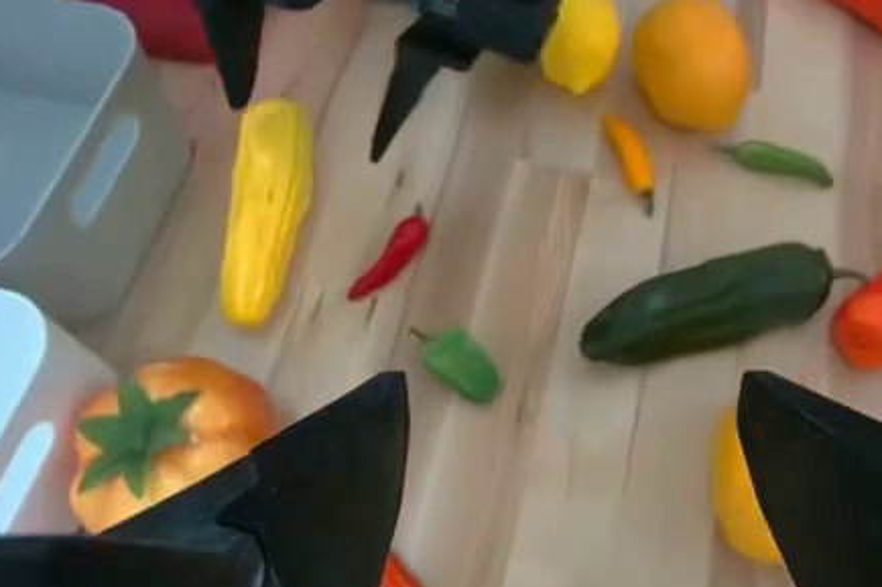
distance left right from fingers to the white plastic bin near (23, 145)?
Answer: 28.3 centimetres to the left
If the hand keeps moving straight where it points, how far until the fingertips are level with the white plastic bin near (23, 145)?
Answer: 27.0 centimetres
